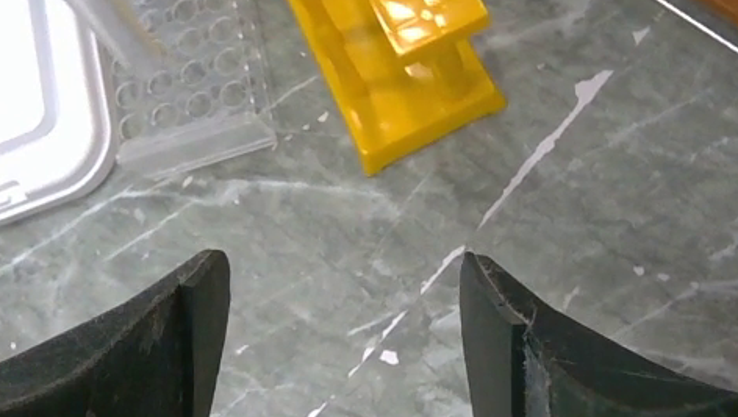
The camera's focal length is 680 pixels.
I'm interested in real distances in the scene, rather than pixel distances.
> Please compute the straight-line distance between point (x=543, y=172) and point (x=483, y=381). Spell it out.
two hundred twenty-five millimetres
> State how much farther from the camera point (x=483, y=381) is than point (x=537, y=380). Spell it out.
thirty-four millimetres
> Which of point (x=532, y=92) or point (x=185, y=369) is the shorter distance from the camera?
point (x=185, y=369)
